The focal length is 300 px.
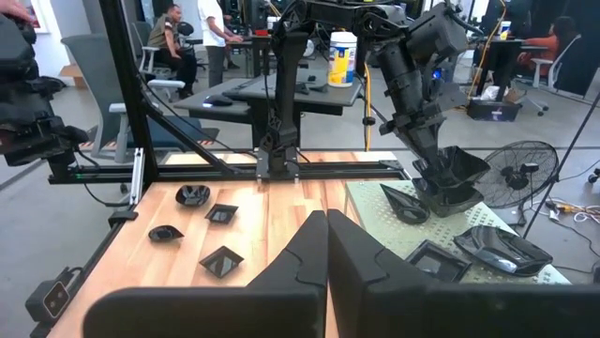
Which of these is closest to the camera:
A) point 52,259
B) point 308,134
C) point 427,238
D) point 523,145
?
point 427,238

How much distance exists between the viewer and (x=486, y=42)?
3854 millimetres

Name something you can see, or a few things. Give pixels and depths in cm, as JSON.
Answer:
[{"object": "plate", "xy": [457, 174], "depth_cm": 50.4}]

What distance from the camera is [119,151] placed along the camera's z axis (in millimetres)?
1533

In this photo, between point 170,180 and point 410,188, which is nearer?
point 410,188

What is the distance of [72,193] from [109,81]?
0.985 metres

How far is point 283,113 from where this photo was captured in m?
0.783

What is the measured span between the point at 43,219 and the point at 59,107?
2172 mm

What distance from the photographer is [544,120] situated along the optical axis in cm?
380.6

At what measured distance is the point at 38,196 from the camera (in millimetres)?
2092

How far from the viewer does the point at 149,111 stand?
0.752 m

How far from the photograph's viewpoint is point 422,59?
46.5 cm

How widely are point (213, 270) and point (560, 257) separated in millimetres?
2131

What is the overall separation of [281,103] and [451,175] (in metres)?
0.437

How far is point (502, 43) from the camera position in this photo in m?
3.772

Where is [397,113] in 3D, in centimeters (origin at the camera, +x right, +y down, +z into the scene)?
(16.7, -9.6, 50.7)

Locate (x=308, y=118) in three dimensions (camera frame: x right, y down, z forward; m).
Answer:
(0.125, -0.598, 3.535)

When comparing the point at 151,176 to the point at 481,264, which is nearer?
the point at 481,264
